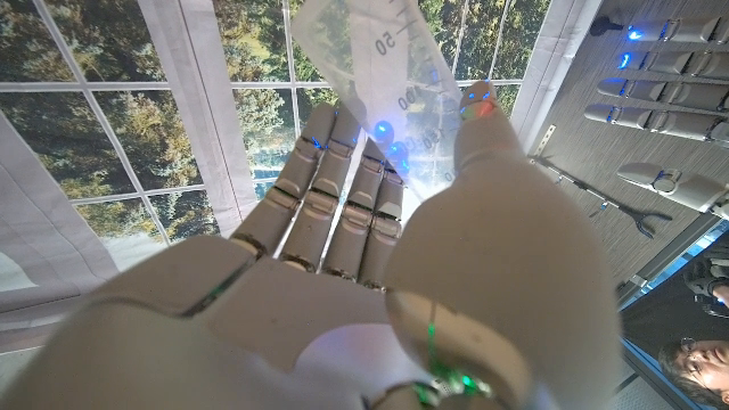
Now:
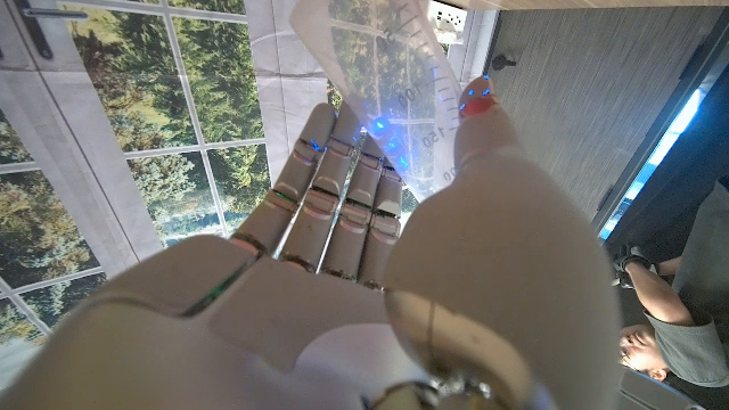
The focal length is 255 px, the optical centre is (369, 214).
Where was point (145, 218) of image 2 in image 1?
[240, 146]
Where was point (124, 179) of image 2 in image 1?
[229, 107]
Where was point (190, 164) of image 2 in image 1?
[281, 100]
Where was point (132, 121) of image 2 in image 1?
[240, 52]
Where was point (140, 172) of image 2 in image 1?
[241, 102]
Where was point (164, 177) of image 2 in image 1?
[259, 109]
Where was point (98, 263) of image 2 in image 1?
[202, 181]
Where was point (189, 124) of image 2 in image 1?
[285, 60]
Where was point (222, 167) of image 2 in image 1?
[307, 107]
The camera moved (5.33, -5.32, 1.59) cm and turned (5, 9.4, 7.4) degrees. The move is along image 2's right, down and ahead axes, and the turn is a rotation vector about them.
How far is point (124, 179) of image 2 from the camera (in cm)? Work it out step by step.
Same point in image 1: (229, 107)
Lens distortion: small, but non-square pixels can throw off triangulation
Depth ~ 44.5 cm
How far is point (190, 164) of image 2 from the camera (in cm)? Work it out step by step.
Same point in image 1: (281, 100)
Lens distortion: small, but non-square pixels can throw off triangulation
Depth ~ 48.9 cm
